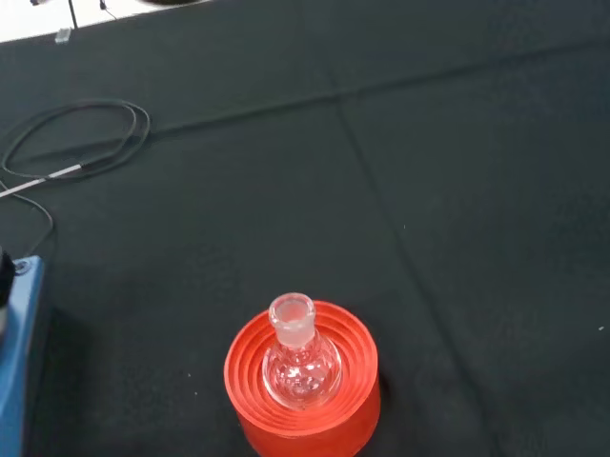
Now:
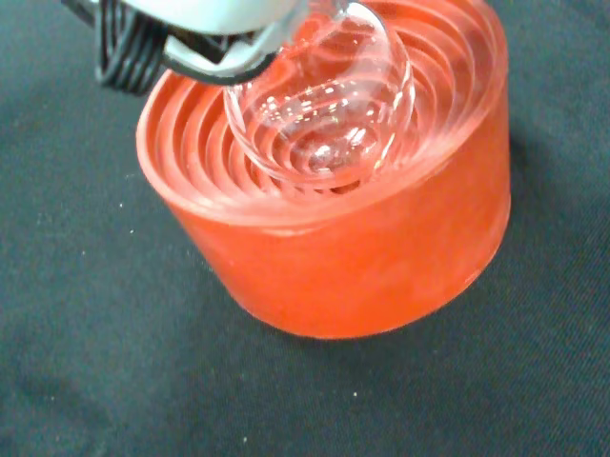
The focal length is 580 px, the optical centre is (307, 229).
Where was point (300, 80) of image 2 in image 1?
[296, 361]
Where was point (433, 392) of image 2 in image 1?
out of view
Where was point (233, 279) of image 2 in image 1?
[255, 441]
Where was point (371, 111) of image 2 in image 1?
[323, 379]
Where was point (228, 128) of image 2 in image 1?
[260, 367]
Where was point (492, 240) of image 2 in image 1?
[367, 434]
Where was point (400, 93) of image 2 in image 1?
[336, 373]
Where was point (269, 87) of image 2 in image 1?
[282, 361]
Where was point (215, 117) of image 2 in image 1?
[255, 359]
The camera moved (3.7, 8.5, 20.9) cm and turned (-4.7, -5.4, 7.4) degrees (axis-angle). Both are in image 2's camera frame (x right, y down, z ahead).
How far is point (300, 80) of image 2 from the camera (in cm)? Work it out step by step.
Same point in image 1: (296, 361)
Lens distortion: small
With the camera's turn undone = (296, 361) rotated by (4.7, 5.4, -7.4) degrees = (364, 309)
Shift in y = 309 - 80 = 229 px
Pixels from centre = 309 - 229 = 80 px
Depth = (focal length * move down - pixels from centre * move ahead) / shift = (580 * 8.5 - 80 * 20.9) / 229 = (4930 - 1672) / 229 = 3258 / 229 = 14.2 cm
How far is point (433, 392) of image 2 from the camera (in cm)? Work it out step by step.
Same point in image 1: out of view, so can't triangulate
Depth by eye ~ 14.0 cm
